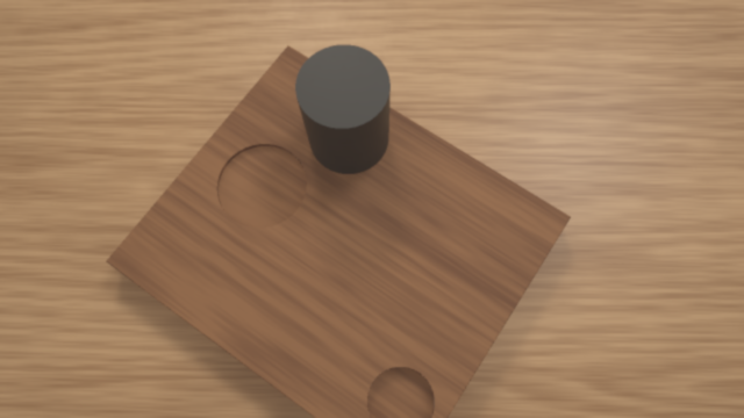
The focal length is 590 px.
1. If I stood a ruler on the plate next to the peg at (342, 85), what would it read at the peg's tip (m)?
~0.057 metres
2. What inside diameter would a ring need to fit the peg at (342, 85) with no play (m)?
~0.044 metres
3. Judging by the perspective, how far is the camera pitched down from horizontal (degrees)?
~72°
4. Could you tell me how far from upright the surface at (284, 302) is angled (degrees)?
~90°
